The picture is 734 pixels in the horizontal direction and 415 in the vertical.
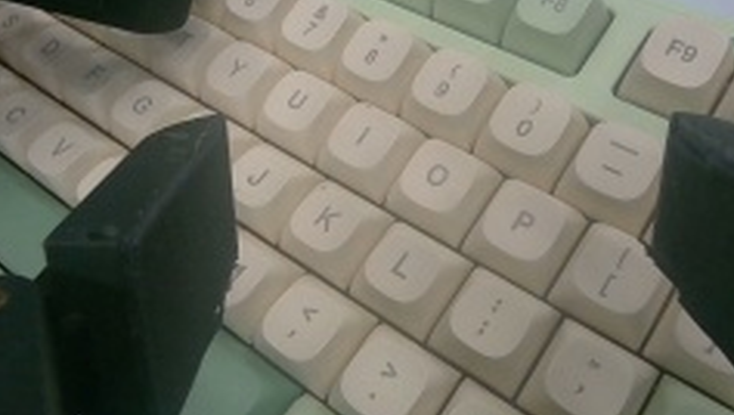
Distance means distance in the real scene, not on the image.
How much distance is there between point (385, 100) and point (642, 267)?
6.3 cm

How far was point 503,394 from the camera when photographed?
11.6 cm

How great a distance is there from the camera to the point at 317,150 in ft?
0.479

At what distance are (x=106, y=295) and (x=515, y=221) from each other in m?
0.078

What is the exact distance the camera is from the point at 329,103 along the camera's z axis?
0.481 ft

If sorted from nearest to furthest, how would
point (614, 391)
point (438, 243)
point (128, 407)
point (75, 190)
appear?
1. point (128, 407)
2. point (614, 391)
3. point (438, 243)
4. point (75, 190)

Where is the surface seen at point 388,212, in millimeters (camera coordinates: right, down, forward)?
(5, 1, 138)

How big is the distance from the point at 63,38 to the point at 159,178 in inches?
4.63

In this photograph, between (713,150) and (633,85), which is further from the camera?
(633,85)

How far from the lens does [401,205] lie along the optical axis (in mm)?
134

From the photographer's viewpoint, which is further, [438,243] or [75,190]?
[75,190]

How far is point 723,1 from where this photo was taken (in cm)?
18.0

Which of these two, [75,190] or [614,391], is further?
[75,190]

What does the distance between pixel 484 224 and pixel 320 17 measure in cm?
6.4

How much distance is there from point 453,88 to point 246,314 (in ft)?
0.200

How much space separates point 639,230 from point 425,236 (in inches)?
1.55

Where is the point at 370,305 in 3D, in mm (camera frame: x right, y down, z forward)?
(1, 18, 127)

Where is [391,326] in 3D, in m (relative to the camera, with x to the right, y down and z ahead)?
(0.005, 0.022, 0.126)

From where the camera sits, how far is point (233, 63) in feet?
0.517

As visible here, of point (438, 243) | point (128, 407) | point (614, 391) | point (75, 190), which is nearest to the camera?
point (128, 407)

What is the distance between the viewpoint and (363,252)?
13.1 centimetres

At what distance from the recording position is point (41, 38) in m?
0.177

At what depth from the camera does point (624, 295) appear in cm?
11.5
